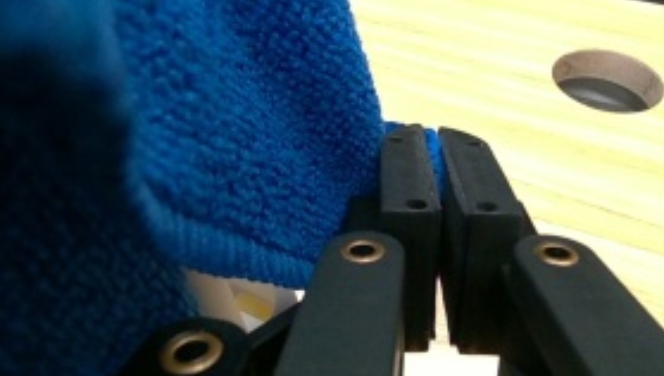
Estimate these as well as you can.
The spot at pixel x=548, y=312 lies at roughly 5.9 cm from the camera.
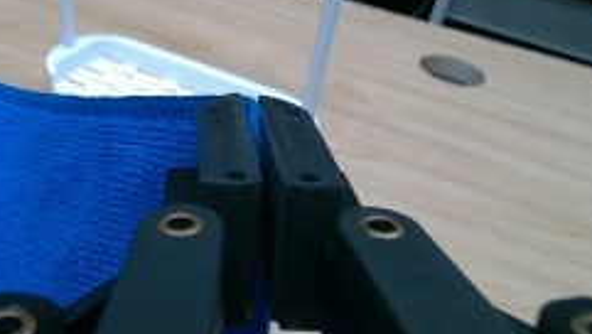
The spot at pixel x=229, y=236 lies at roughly 7.9 cm from the camera.
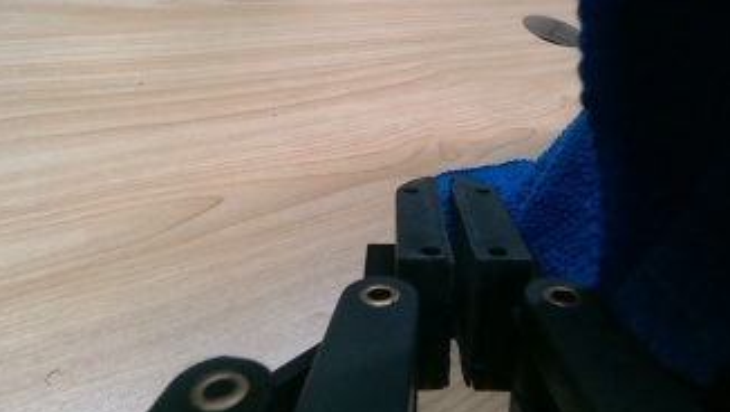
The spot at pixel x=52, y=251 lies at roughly 16.0 cm from the camera.
